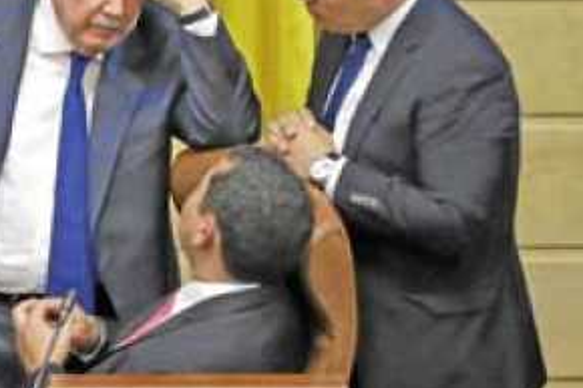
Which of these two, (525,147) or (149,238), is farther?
(525,147)

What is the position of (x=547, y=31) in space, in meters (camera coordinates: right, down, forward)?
(0.64, -0.41, 20.73)

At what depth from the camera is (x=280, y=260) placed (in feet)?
44.0

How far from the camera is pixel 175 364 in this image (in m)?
13.3

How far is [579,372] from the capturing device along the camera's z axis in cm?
2098

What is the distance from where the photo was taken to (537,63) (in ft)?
68.1

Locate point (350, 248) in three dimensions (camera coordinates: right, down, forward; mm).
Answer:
(101, 93, 14227)

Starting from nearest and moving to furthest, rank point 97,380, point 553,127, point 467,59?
point 97,380 → point 467,59 → point 553,127

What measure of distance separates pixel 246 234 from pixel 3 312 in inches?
42.5

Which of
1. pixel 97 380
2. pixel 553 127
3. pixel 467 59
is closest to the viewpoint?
pixel 97 380

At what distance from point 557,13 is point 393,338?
623 centimetres

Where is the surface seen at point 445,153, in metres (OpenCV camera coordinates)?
(0.27, -0.07, 14.40)

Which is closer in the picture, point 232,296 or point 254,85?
point 232,296

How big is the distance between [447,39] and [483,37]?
0.22 metres

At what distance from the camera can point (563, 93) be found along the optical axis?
20806 mm

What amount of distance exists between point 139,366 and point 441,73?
1366 mm

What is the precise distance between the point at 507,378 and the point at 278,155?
0.92 metres

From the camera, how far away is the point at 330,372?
13.6 metres

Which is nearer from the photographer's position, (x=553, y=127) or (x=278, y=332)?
(x=278, y=332)

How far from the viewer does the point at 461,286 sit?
575 inches

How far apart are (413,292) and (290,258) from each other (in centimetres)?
115

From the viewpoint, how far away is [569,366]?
21.0 metres

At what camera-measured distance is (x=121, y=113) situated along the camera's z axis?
14.3 m
